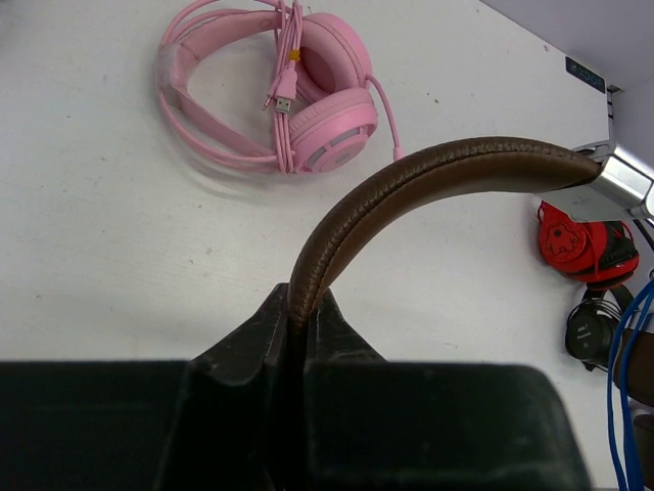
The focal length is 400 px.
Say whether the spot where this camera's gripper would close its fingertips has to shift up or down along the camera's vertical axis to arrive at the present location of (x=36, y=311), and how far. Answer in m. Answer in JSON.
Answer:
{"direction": "down", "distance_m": 0.034}

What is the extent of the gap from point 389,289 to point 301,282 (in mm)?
368

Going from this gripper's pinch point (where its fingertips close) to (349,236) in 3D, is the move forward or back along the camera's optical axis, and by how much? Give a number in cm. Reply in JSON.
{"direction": "back", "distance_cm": 3.8}

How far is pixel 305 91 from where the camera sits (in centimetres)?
44.1

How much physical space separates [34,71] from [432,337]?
48.7cm

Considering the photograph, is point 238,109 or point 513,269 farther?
point 513,269

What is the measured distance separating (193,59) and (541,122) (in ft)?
1.782

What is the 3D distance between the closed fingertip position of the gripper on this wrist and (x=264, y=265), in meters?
0.265

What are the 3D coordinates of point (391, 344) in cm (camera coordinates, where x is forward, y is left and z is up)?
(45.4, -8.2, -10.7)

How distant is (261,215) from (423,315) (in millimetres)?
226

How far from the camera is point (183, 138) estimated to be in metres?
0.373

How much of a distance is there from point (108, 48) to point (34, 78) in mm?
72

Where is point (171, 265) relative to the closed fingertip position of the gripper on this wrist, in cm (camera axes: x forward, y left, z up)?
(22.3, 13.3, 0.2)

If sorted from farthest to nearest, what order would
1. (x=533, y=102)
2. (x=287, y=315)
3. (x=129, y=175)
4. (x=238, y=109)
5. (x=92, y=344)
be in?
(x=533, y=102) → (x=238, y=109) → (x=129, y=175) → (x=92, y=344) → (x=287, y=315)

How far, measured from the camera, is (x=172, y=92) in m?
0.367

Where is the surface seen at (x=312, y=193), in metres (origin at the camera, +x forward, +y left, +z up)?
(0.447, 0.008, 0.062)

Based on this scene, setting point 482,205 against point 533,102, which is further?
point 533,102

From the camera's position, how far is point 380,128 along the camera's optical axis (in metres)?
0.503

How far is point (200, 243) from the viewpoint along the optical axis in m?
0.387

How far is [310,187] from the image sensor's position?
17.61 inches

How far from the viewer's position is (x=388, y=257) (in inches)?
18.63

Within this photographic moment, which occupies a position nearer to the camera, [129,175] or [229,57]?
[129,175]

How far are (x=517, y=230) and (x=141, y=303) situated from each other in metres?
0.497

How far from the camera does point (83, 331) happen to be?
1.097 ft

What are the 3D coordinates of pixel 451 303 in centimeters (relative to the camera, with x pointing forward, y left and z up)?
(49.9, -16.4, -6.7)

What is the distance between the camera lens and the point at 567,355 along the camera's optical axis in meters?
0.566

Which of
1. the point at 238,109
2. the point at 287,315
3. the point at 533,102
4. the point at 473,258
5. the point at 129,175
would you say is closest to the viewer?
the point at 287,315
